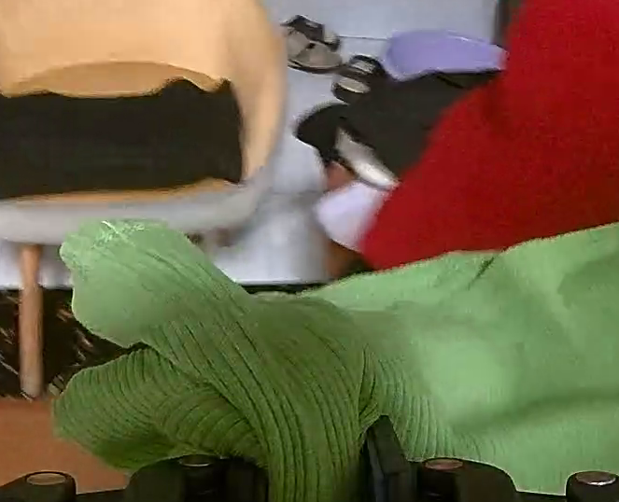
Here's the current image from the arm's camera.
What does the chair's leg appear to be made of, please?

Wood

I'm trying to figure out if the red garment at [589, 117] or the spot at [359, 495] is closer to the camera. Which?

the spot at [359, 495]

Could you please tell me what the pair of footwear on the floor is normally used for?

It is worn on the feet to protect them while walking.

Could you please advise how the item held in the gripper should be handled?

Grip gently, avoid snagging it

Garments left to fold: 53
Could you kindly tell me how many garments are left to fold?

53 garments

